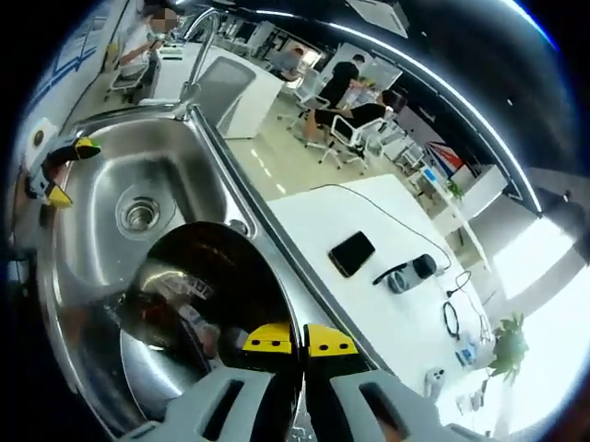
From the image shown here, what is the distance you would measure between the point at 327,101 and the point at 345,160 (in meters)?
0.965

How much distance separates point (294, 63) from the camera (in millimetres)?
2859

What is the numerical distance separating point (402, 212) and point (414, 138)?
4929 mm

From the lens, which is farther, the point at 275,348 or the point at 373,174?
the point at 373,174

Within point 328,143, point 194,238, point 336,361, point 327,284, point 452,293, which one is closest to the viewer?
point 336,361

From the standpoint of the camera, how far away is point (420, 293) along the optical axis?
21.55 inches

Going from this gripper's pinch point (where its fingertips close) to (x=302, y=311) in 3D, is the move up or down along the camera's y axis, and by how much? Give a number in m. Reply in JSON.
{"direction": "down", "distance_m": 0.070}

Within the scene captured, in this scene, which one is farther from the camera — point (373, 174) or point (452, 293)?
point (373, 174)

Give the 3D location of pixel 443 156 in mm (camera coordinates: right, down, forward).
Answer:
(3766, -1916, 4067)

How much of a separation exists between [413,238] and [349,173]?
2167 mm

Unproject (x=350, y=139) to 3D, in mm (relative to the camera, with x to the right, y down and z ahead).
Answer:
(536, -1022, 2088)

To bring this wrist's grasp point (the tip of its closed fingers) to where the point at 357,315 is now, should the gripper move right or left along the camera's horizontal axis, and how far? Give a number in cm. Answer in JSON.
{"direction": "right", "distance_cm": 9.8}

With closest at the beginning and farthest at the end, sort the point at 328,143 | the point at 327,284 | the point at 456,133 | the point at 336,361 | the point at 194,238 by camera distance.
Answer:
the point at 336,361
the point at 194,238
the point at 327,284
the point at 328,143
the point at 456,133

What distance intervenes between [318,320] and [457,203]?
4.359 meters

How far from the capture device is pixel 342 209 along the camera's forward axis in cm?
57.0

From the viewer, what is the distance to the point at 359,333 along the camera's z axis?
27.8 centimetres

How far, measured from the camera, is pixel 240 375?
2.05 inches

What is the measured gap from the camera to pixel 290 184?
1881 mm

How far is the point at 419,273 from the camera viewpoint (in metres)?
0.416

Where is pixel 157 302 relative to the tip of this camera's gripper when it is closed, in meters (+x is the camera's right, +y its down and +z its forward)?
(-0.160, 0.021, 0.016)

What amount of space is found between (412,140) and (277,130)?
12.954ft

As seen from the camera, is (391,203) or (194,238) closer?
(194,238)

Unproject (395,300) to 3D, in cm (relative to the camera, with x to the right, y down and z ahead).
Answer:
(24.0, 19.8, 45.6)

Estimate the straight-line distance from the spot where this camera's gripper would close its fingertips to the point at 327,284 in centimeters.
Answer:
26.3

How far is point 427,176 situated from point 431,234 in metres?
2.650

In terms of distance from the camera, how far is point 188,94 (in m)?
0.326

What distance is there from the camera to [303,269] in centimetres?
30.7
